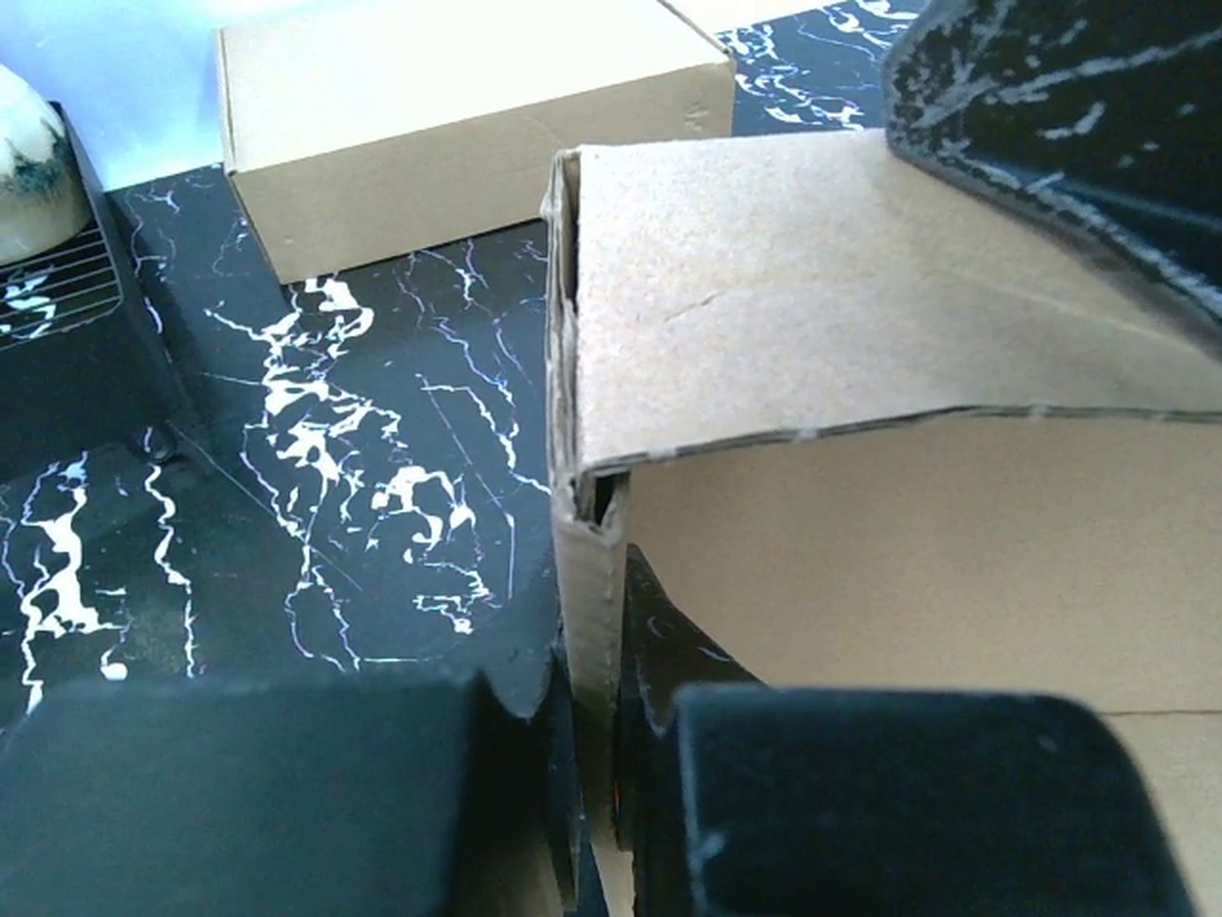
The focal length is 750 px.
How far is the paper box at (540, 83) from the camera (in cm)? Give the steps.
Actual size ~ 25.6 cm
Endpoints: (227, 162), (714, 40)
Apparent size = sqrt((714 - 227)**2 + (162 - 40)**2) = 502 px
Depth = focal length * actual size / apparent size = 750 * 25.6 / 502 = 38.2 cm
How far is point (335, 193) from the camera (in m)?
0.36
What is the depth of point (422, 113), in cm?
36.3
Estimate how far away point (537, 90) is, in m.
0.37
